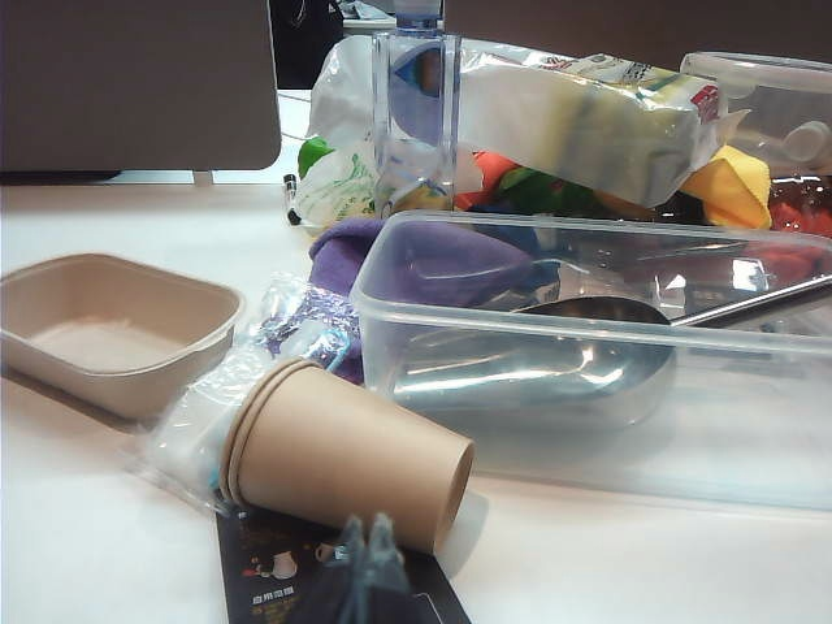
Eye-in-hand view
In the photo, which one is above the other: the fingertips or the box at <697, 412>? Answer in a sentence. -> In the photo, the box at <697, 412> is above the fingertips.
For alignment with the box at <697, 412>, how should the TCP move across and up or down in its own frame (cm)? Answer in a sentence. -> It's 13.8 cm to the right and 10.1 cm down in the gripper's frame.
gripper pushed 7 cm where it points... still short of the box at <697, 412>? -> yep
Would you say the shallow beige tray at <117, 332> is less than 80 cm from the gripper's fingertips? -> yep
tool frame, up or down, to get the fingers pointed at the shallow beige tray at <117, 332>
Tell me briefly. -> Shift down.
